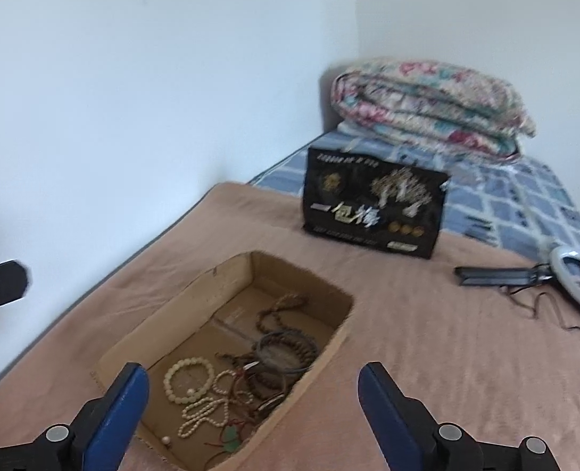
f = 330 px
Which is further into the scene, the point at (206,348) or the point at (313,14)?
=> The point at (313,14)
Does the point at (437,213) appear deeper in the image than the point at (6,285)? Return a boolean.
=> True
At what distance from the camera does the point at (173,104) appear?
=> 548 mm
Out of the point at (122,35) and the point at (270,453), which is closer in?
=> The point at (270,453)
